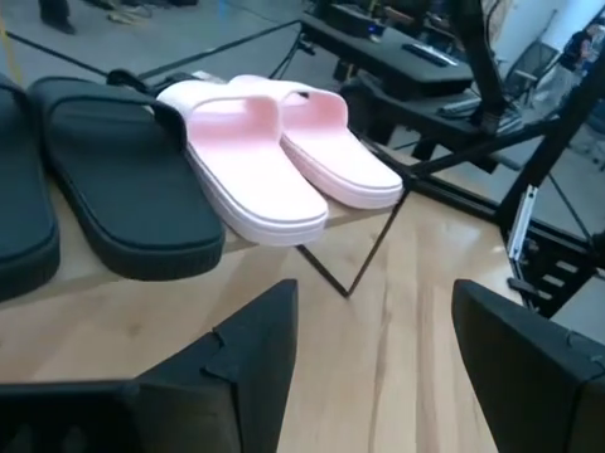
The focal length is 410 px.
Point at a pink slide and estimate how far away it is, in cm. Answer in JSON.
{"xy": [266, 200], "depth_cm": 30.7}
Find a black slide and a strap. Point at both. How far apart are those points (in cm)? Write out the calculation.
Black slide: at (115, 134), depth ≈ 29.8 cm
Strap: at (56, 92), depth ≈ 28.4 cm
Difference in the image plane ≈ 4.3 cm
Depth difference = 29.8 - 28.4 = 1.4 cm
Straight-line distance = √(difference in the image plane² + depth difference²) = √(4.3² + 1.4²) = 4.5 cm
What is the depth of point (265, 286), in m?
0.49
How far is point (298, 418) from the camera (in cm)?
37.0
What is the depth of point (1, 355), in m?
0.33
